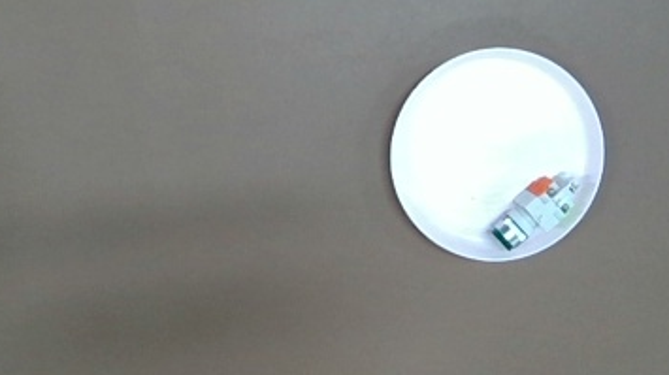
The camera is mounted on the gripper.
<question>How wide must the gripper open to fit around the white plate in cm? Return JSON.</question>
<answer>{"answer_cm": 18.5}</answer>
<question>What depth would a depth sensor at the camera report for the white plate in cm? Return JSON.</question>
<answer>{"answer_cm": 63.6}</answer>
